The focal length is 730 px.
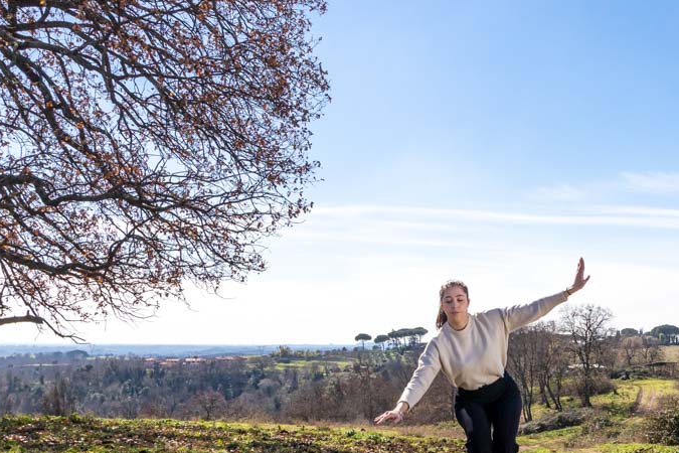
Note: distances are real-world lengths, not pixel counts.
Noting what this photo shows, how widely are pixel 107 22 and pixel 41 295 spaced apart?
4.42 m

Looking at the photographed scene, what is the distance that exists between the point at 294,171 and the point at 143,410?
20.5 meters

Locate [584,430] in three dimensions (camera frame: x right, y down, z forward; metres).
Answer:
(14.75, 12.32, 41.36)

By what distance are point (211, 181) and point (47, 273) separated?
2.90 metres

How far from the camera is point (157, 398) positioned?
6465cm

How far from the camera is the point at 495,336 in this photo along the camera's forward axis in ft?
28.0

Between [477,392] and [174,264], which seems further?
[174,264]

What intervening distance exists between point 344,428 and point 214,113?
50.3ft

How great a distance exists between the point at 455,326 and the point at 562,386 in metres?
70.7

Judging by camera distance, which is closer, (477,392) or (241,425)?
(477,392)

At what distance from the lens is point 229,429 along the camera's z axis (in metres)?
20.4

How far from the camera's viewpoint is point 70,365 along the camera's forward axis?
6518 centimetres

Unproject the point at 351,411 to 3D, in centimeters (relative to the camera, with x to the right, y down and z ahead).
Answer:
(123, 1725, 6778)

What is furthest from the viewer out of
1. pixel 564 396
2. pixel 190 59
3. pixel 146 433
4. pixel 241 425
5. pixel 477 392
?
pixel 564 396

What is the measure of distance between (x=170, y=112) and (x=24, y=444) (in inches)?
244

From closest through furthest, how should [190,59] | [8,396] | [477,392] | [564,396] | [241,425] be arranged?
1. [477,392]
2. [190,59]
3. [241,425]
4. [8,396]
5. [564,396]

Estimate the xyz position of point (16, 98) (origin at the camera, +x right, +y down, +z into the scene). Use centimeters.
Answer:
(-490, -189, 1341)

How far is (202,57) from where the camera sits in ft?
44.8

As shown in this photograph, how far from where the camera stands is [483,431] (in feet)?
27.5

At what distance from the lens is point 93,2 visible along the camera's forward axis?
1286 cm

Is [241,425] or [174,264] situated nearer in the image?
[174,264]

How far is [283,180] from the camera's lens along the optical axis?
1393 centimetres

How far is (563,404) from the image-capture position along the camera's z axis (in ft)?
230
